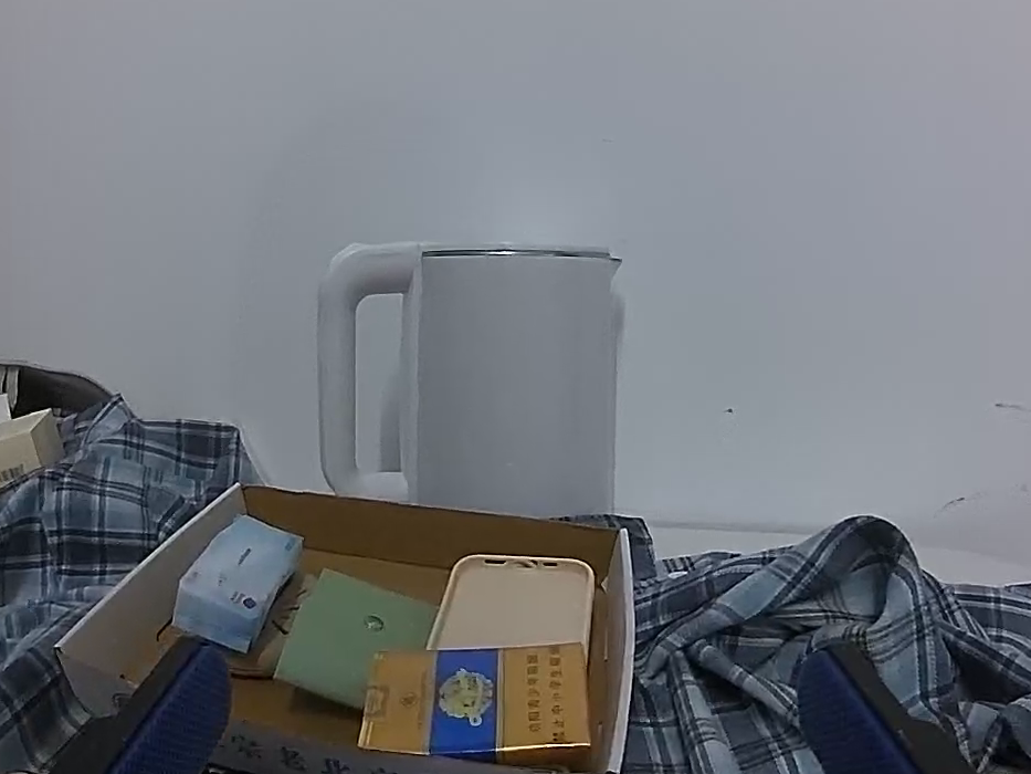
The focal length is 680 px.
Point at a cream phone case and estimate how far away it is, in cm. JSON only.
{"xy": [518, 604], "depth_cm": 32.5}
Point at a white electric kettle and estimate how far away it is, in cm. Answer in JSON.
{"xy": [480, 386], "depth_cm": 40.1}
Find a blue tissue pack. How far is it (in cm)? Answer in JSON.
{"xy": [239, 582], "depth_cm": 29.5}
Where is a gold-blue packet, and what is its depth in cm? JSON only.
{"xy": [485, 701], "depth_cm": 24.0}
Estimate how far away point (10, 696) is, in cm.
22.0
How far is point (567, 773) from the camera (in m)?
0.23
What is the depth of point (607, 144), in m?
0.46
